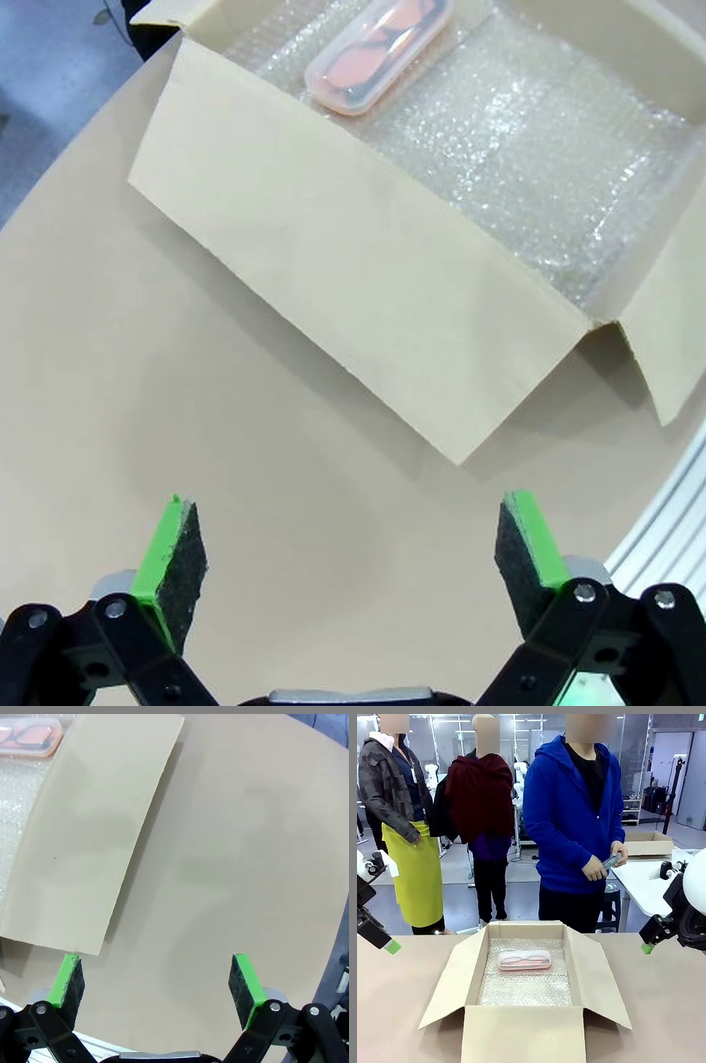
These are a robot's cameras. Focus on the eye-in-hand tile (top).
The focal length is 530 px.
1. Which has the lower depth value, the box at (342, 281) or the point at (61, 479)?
the box at (342, 281)
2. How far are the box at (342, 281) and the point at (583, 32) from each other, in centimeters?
32.5 cm
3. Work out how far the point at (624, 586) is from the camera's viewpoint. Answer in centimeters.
35.7 cm
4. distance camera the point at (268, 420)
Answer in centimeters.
39.6 cm
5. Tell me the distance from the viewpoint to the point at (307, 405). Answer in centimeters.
39.5 cm
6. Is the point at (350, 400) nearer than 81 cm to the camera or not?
yes
